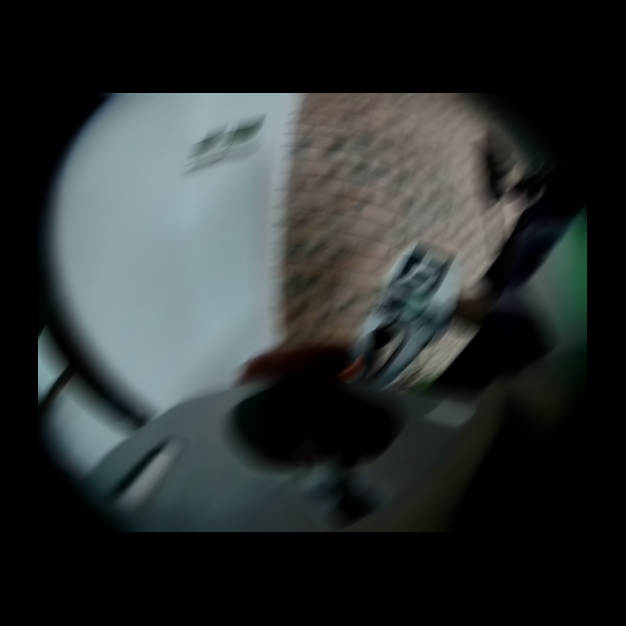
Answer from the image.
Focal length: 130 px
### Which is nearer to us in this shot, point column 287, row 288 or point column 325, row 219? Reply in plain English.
Closer: point column 325, row 219

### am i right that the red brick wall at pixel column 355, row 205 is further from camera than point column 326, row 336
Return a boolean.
False

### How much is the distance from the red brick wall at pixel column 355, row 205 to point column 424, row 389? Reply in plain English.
About 1.023 metres apart.

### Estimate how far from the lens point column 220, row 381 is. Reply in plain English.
I'd say 0.402 metres.

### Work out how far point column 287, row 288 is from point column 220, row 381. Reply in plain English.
Around 0.453 metres, point to point.

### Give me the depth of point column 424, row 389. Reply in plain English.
Its depth is about 0.581 metres.

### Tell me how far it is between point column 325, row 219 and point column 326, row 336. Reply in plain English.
Straight line: 0.473 metres.

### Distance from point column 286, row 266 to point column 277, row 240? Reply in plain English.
0.097 metres

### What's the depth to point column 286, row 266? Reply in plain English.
Somewhere near 0.447 metres.

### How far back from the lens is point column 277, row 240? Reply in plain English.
The camera is 0.399 metres from point column 277, row 240.

